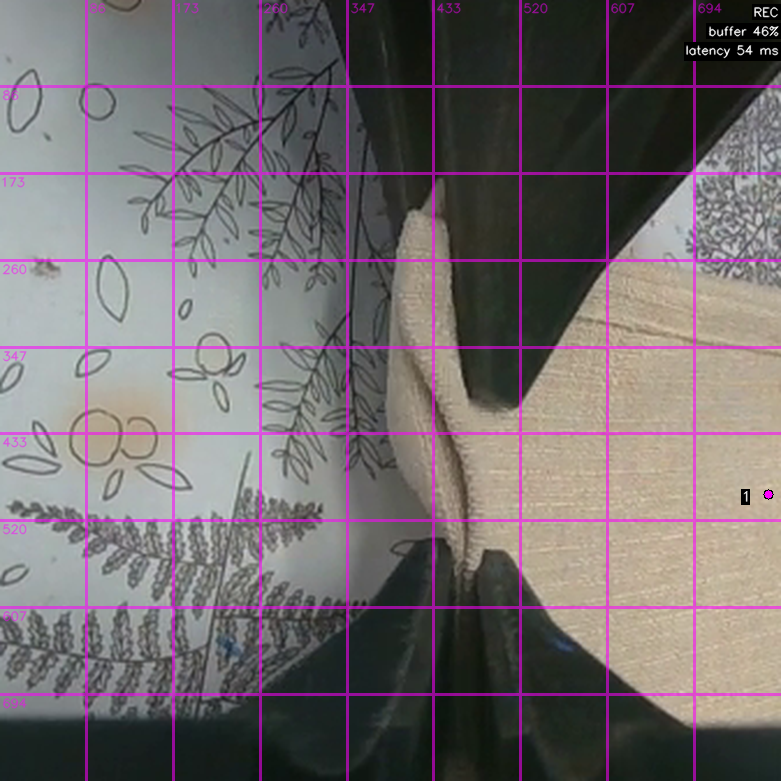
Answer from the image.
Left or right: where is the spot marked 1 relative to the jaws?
right
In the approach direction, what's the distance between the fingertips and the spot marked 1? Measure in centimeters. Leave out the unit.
5.4
